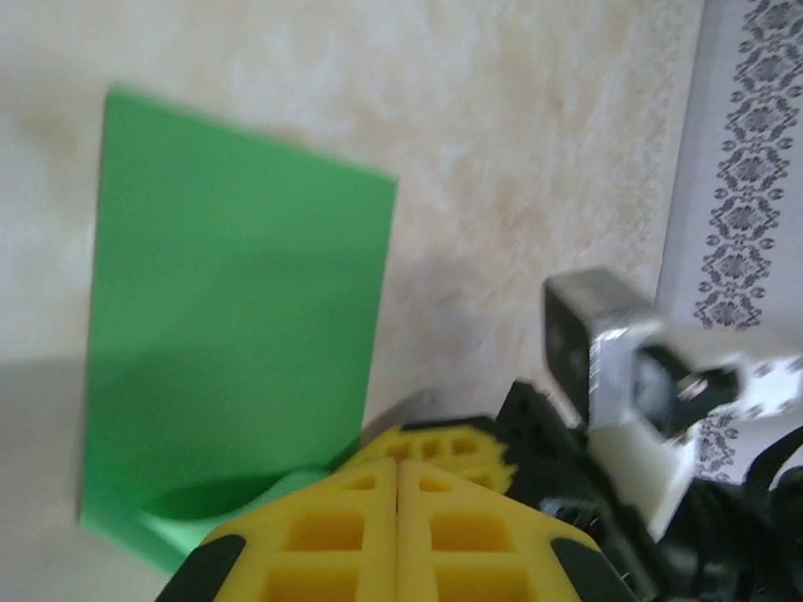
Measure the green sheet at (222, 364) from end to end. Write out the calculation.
Actual size ≈ 11.0 cm
Edges: (203, 519), (252, 134)
Size in pixels = √((252 - 203)² + (519 - 134)²) = 388 px
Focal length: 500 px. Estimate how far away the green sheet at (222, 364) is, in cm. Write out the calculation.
Depth = focal length · actual size / size in pixels = 500 · 11.0 / 388 = 14.2 cm
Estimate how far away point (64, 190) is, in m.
0.103
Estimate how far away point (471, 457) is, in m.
0.171
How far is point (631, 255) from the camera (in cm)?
48.5
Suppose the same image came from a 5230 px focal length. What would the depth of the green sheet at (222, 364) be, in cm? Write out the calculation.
Depth = focal length · actual size / size in pixels = 5230 · 11.0 / 388 = 148.3 cm
